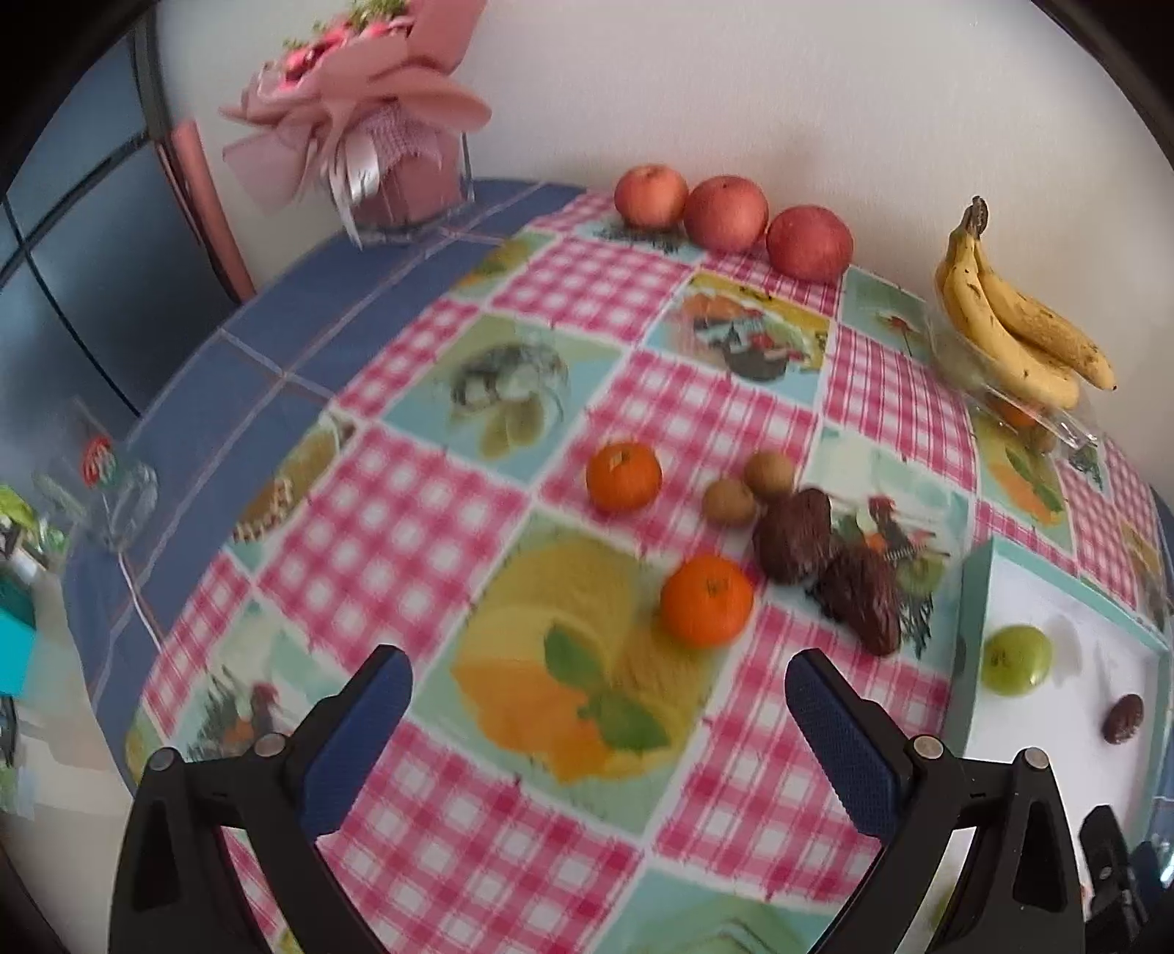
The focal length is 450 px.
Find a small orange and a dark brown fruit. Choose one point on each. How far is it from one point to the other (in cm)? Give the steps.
Small orange: pixel (706, 601), depth: about 16.6 cm
Dark brown fruit: pixel (853, 591), depth: about 17.2 cm
Offset across the image: about 7.0 cm
Depth offset = 17.2 - 16.6 = 0.6 cm
Total distance = sqrt(offset across the image^2 + depth offset^2) = sqrt(7.0^2 + 0.6^2) = 7.0 cm
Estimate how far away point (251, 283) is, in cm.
94.9
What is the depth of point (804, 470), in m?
0.228
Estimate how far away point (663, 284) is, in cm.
30.5
